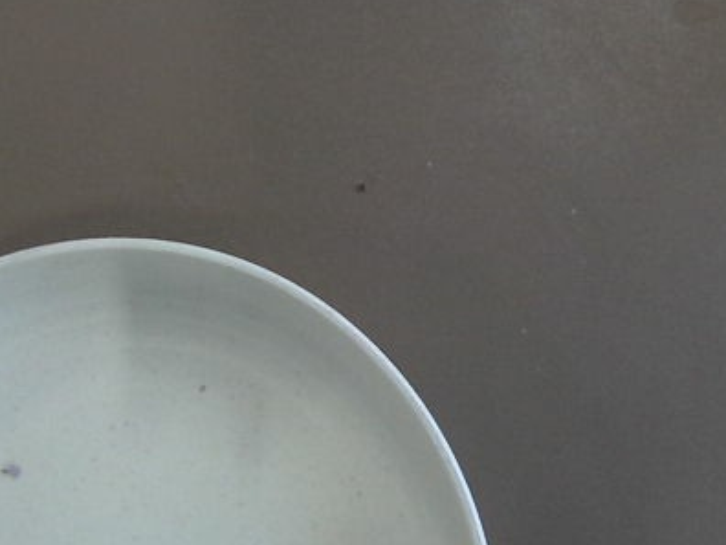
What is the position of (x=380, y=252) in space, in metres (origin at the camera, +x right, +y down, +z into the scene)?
(0.005, -0.006, 0.248)

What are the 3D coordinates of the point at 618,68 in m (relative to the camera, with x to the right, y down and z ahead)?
(0.076, -0.061, 0.247)

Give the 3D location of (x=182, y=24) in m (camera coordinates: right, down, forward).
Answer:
(-0.056, -0.077, 0.263)

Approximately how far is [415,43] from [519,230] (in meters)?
0.066

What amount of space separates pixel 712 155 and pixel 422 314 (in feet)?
0.315

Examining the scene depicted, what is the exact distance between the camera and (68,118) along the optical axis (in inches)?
10.35

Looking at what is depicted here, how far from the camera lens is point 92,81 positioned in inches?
10.37

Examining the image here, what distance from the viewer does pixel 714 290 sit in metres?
0.236

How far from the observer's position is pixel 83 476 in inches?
9.61

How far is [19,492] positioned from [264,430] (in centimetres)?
7.0

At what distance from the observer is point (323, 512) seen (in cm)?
23.5

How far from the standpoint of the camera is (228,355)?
242 millimetres

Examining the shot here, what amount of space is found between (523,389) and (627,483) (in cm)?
3.7

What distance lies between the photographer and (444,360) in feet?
0.797

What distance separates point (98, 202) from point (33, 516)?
9.1cm

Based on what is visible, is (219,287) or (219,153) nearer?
(219,287)

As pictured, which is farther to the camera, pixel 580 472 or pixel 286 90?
pixel 286 90

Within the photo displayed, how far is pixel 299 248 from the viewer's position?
0.825ft

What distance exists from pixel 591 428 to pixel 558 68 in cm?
10.5

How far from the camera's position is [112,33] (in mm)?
265
